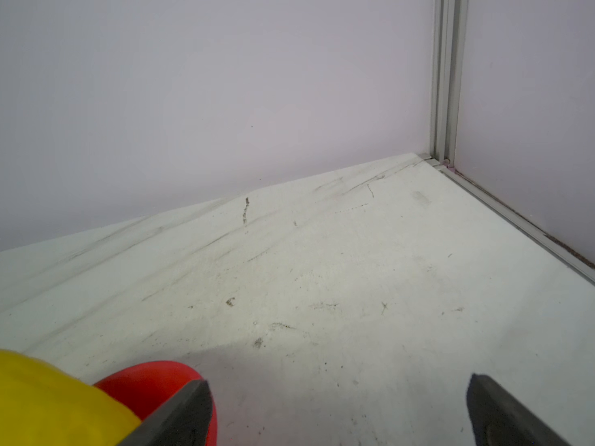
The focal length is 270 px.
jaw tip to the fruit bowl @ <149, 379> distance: 11.2 centimetres
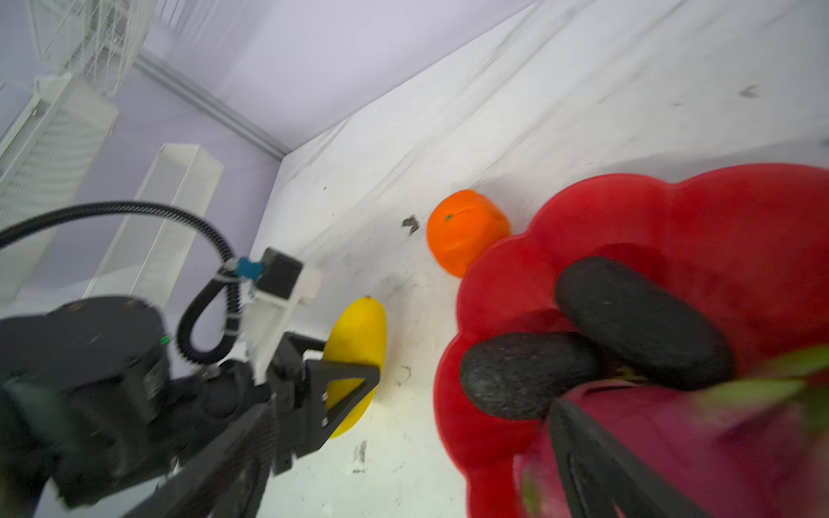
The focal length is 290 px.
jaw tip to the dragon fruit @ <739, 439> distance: 12.9 centimetres
